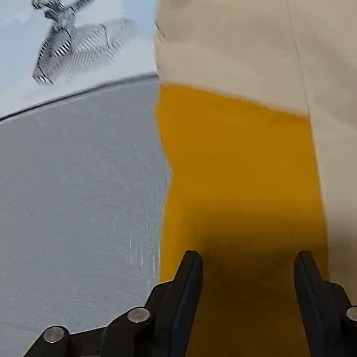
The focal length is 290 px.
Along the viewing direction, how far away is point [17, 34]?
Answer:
11.8 inches
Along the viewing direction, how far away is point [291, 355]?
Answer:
4.3 inches
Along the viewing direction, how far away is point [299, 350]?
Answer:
4.2 inches
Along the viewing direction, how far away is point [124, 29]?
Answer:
9.3 inches
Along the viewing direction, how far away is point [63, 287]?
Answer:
7.3 inches
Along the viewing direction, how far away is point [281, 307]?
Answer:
4.6 inches
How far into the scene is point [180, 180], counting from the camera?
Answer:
5.9 inches
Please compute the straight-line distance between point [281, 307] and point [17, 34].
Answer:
15.5 inches
